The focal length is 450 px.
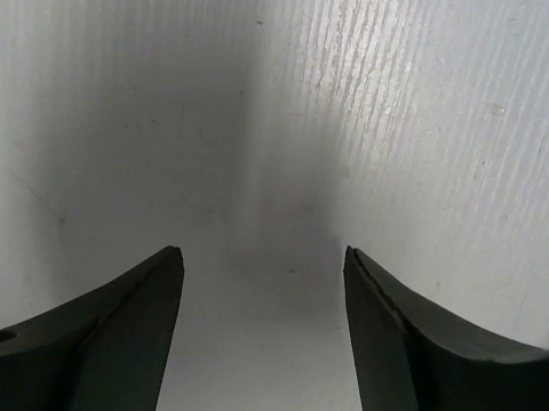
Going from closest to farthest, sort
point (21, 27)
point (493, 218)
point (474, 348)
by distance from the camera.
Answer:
point (474, 348) → point (21, 27) → point (493, 218)

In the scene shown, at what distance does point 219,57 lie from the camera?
14.3 cm

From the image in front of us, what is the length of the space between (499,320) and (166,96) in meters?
0.15

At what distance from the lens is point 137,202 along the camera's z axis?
0.514 ft

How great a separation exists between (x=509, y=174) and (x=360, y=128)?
5.6cm

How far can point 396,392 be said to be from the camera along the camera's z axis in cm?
8.5

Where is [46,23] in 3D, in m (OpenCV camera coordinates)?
(-0.071, -0.057, 0.140)

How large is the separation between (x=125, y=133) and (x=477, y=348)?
124mm

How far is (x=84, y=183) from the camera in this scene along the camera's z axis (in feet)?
0.51

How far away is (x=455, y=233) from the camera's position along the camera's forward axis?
0.16 m

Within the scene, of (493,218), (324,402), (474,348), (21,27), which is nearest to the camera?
(474,348)

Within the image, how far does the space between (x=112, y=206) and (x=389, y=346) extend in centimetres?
10.7

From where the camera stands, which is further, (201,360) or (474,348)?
(201,360)

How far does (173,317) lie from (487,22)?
137 millimetres

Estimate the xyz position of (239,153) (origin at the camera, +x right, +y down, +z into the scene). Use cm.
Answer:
(-1.2, -1.8, 15.2)

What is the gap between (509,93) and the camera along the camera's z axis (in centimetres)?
14.7

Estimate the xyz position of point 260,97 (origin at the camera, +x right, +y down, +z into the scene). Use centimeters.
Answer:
(-0.5, -3.5, 14.7)

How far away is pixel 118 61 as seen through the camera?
143 millimetres

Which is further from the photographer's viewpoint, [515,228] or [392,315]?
[515,228]

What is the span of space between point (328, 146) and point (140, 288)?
0.08 meters

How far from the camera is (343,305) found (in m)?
0.17

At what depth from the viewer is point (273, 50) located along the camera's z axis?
0.469ft

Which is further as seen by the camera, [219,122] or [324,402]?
[324,402]
